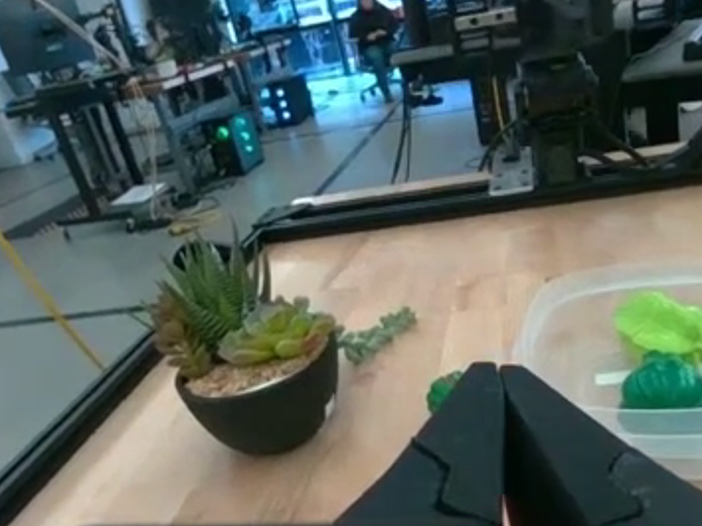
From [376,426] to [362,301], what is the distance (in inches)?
7.69

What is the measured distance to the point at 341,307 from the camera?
0.596 meters

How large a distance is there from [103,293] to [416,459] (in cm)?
370.3

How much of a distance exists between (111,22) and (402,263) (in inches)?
165.68

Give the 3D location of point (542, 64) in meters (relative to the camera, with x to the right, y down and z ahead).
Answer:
(0.203, -0.209, 0.659)

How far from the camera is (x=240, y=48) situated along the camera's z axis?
16.612 ft

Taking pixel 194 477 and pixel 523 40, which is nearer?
pixel 194 477

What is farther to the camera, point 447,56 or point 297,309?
point 447,56

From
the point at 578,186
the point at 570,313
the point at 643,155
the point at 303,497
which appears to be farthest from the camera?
the point at 643,155

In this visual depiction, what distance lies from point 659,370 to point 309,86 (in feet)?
16.793

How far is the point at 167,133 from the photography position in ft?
15.123

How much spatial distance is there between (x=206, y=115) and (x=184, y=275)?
181.14 inches

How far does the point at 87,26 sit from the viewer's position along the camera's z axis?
4.256 m

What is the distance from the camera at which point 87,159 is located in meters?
4.574

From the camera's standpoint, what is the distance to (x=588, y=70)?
0.649 metres

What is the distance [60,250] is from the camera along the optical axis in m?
4.534

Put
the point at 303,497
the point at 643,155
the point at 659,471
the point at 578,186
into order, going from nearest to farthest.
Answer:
1. the point at 659,471
2. the point at 303,497
3. the point at 578,186
4. the point at 643,155

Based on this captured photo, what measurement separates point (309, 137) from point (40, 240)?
2.070 meters

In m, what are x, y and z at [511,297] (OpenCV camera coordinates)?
(0.136, 0.029, 0.527)

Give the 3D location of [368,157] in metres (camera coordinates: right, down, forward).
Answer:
(0.138, -0.718, 4.428)

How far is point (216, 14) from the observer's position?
4.945 m

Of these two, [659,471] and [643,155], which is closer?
[659,471]

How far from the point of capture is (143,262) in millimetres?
3902
